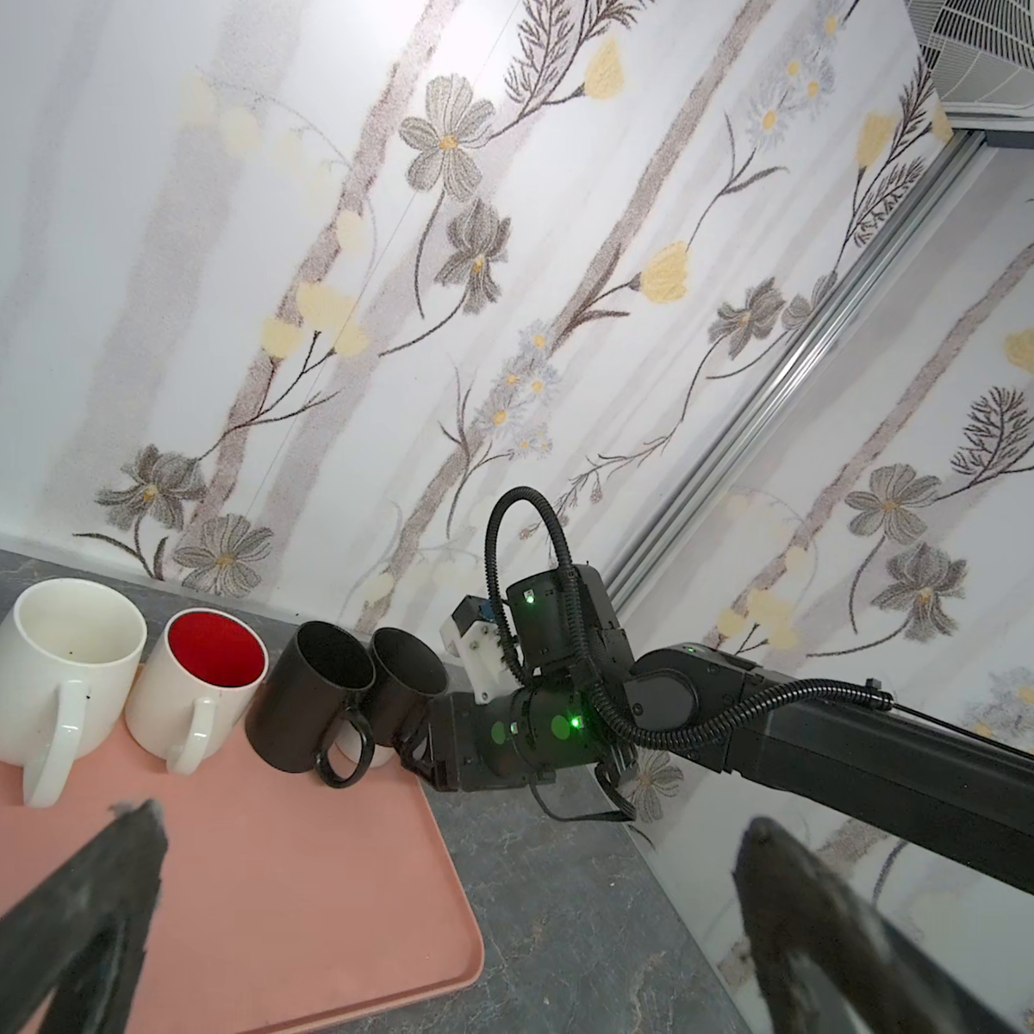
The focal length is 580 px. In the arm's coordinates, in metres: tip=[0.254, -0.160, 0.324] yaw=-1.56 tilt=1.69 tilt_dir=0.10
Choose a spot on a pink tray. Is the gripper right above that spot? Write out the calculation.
Pink tray: at (316, 917)
Spot straight below the gripper: below the image
Offset right in the image ≈ 0.104 m
Offset up in the image ≈ 0.239 m
Image right, in the arm's axes = (cos(yaw), sin(yaw)) = (cos(-1.56), sin(-1.56)) = (0.011, -1.000)
Image up, in the arm's axes = (-sin(yaw), cos(yaw)) = (1.000, 0.011)
Move = offset right × image right + offset up × image up = 0.104 × (0.011, -1.000) + 0.239 × (1.000, 0.011) = (0.240, -0.101) m
Target = tip + move = (0.254, -0.160) + (0.240, -0.101) = (0.494, -0.261) m
Length of the move = √(0.240² + (-0.101)²) = 0.260 m
Lined up (within 0.02 m)? 0.260 ≥ 0.02, so no
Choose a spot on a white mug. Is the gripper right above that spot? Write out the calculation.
White mug: at (52, 676)
Spot straight below the gripper: below the image
Offset right in the image ≈ -0.126 m
Offset up in the image ≈ 0.234 m
Image right, in the arm's axes = (cos(yaw), sin(yaw)) = (cos(-1.56), sin(-1.56)) = (0.011, -1.000)
Image up, in the arm's axes = (-sin(yaw), cos(yaw)) = (1.000, 0.011)
Move = offset right × image right + offset up × image up = -0.126 × (0.011, -1.000) + 0.234 × (1.000, 0.011) = (0.233, 0.129) m
Target = tip + move = (0.254, -0.160) + (0.233, 0.129) = (0.487, -0.031) m
Length of the move = √(0.233² + 0.129²) = 0.266 m
Lined up (within 0.02 m)? 0.266 ≥ 0.02, so no
